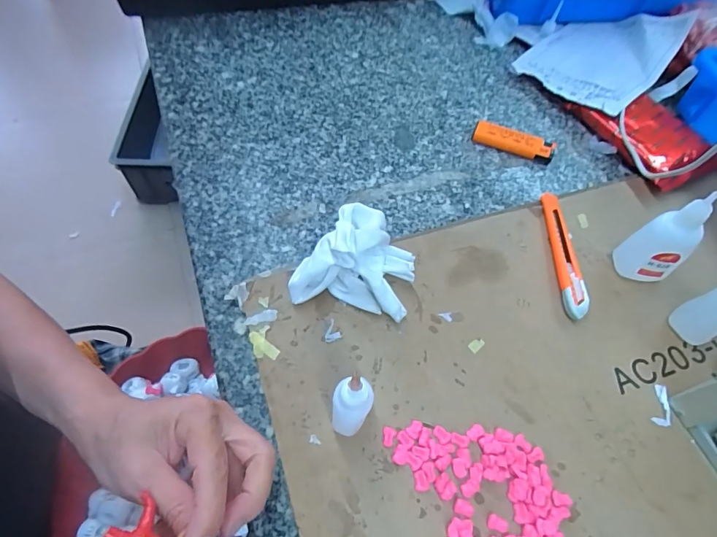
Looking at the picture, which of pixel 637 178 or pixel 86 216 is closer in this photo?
pixel 637 178

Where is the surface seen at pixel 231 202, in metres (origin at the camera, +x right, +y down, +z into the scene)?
(-0.116, -0.060, 0.394)

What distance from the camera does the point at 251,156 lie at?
422 millimetres

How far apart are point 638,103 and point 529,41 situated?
14.9 cm

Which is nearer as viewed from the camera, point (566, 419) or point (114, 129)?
point (566, 419)

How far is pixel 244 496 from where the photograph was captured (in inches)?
8.98

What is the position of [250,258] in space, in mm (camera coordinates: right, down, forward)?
(-91, -8, 366)

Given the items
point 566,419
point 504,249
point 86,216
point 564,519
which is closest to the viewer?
point 564,519

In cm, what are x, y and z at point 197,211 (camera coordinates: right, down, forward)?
(-14.4, -5.1, 38.6)

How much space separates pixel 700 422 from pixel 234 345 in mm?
332

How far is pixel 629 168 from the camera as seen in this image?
0.432 m

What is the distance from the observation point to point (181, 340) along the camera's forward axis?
16.26 inches

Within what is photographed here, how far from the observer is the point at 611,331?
337 mm

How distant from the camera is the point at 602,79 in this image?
47.1cm

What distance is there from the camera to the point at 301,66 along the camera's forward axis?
49.4cm

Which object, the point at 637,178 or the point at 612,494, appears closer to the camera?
the point at 612,494

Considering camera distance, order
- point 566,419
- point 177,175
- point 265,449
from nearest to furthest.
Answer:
point 265,449 < point 566,419 < point 177,175

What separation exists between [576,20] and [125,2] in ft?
1.781

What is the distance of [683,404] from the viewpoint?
0.997 ft

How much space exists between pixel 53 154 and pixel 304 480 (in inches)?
74.53

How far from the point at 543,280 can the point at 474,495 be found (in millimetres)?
174

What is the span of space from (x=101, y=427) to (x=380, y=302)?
0.191m

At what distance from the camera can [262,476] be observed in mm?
235
